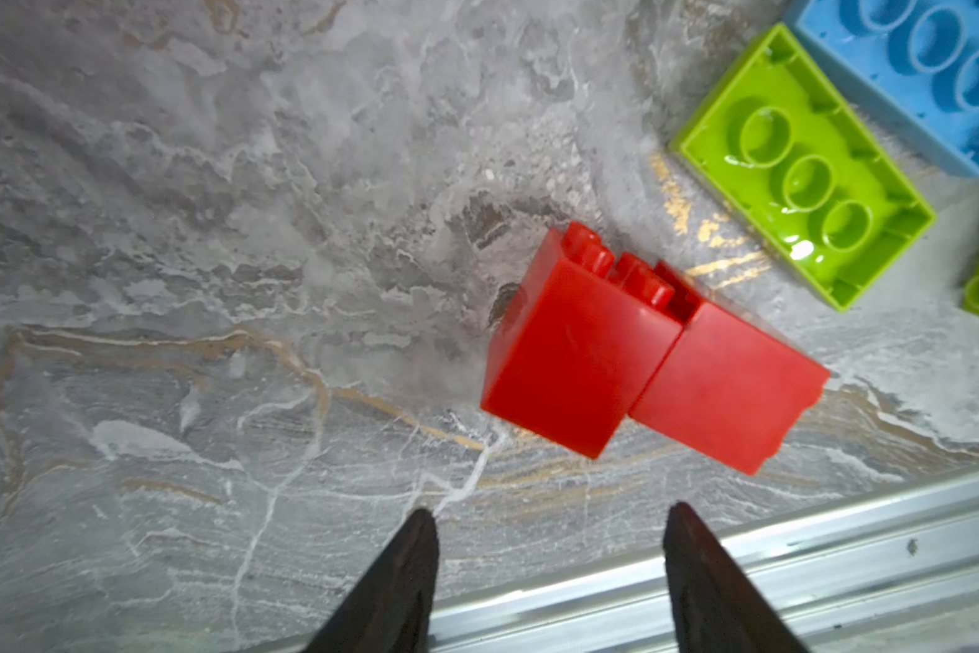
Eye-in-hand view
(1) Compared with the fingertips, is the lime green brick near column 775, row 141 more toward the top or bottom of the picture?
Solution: top
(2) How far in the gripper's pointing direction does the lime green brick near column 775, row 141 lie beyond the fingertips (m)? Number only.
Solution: 0.045
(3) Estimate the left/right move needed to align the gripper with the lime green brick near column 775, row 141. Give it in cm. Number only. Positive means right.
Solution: 5.7
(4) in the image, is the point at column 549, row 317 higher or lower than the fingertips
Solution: higher
